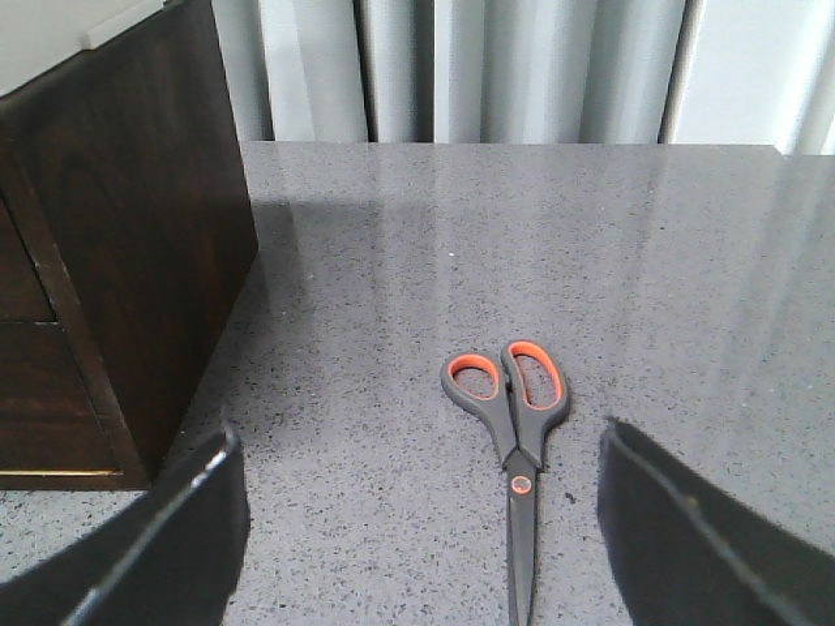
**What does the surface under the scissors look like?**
It is a flat, grey, finely speckled surface.

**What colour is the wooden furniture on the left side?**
Dark brown

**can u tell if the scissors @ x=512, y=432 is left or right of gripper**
Right.

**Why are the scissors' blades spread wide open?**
They aren't; the blades are closed.

